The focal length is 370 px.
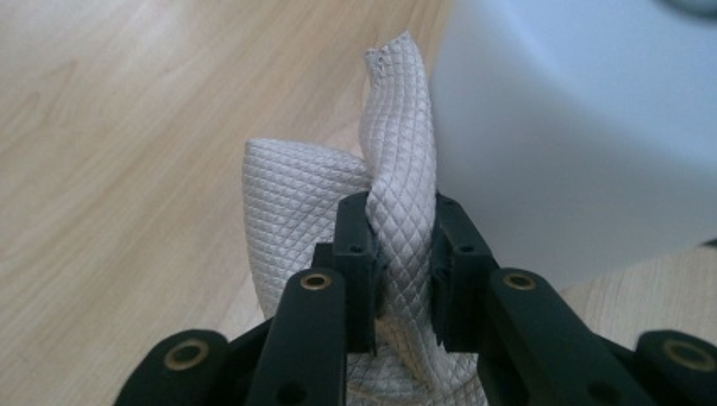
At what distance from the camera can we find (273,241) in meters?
0.120

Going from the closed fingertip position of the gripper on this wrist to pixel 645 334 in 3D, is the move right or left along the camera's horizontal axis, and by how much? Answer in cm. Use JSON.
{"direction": "right", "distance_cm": 3.8}

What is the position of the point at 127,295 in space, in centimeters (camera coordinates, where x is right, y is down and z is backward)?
(-10.0, 4.0, -15.8)

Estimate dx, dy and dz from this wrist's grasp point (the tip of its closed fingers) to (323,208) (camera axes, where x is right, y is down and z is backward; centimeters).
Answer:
(-2.1, -0.6, -0.3)

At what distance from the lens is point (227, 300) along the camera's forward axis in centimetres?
15.8

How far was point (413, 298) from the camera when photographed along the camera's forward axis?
0.087 m

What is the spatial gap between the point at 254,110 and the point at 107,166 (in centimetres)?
7.7

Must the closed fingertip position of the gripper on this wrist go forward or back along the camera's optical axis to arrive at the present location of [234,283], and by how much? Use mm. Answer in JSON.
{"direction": "forward", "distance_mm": 48}

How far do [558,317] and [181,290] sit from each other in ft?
0.491

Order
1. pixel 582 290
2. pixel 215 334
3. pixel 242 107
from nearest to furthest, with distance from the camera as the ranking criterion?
pixel 215 334
pixel 582 290
pixel 242 107

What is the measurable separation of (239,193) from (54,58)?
0.140m

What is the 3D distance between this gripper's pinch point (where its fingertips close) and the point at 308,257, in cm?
2.7

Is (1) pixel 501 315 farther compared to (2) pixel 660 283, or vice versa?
(2) pixel 660 283

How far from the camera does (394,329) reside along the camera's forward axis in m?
0.090

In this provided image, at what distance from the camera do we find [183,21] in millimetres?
218

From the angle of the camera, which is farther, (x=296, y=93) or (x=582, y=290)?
(x=296, y=93)

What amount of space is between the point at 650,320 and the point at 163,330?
0.210 metres

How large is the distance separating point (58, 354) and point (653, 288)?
25.7 centimetres

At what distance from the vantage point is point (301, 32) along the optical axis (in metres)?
0.216

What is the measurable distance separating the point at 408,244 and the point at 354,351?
0.027m

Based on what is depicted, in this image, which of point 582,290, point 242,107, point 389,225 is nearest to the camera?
point 389,225

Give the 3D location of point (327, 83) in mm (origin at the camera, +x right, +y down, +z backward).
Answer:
(-18, -66, -203)

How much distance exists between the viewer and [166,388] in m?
0.051

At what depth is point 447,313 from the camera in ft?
0.256

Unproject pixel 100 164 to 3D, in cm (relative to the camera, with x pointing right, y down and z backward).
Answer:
(-12.8, -1.9, -18.1)

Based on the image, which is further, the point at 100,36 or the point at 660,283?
the point at 100,36

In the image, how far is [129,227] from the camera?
6.66 inches
